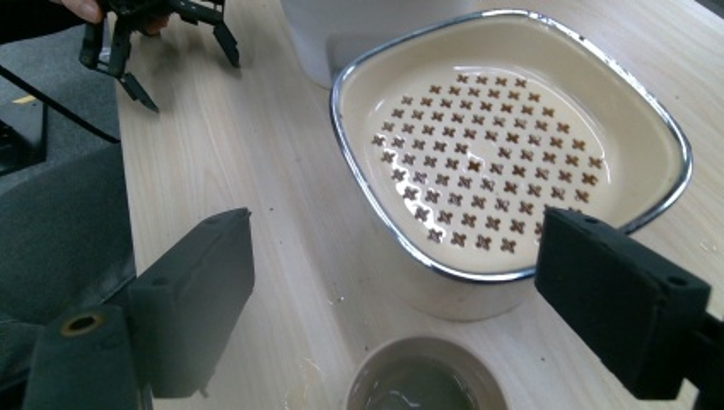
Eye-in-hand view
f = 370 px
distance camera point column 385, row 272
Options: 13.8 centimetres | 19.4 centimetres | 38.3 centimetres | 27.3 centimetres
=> 27.3 centimetres
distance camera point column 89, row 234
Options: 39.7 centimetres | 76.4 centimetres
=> 39.7 centimetres
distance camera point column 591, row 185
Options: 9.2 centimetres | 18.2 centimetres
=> 18.2 centimetres
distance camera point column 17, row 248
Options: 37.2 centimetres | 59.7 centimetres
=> 37.2 centimetres
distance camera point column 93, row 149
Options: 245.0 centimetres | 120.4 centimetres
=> 120.4 centimetres
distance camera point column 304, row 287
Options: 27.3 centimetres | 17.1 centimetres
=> 27.3 centimetres
